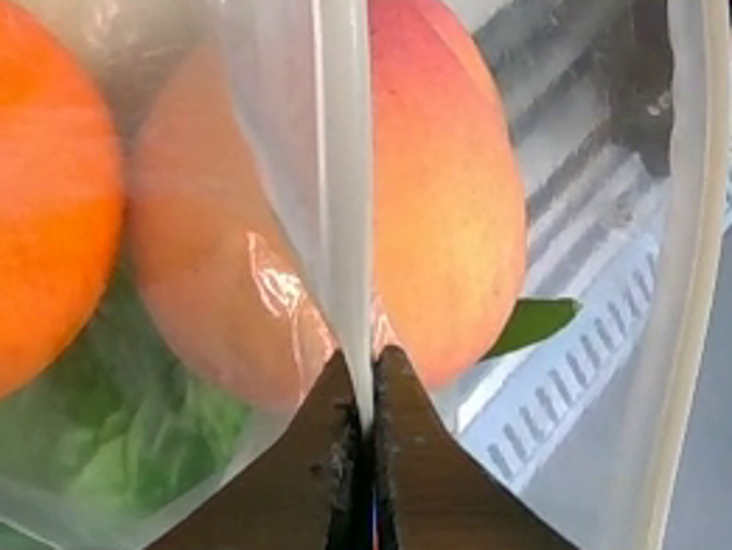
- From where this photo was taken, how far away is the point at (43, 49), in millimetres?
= 205
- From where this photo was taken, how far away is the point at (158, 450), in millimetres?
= 216
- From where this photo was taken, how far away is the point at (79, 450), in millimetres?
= 218
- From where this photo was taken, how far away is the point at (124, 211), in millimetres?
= 202
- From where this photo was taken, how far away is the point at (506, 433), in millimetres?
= 437
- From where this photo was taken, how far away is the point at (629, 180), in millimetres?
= 485
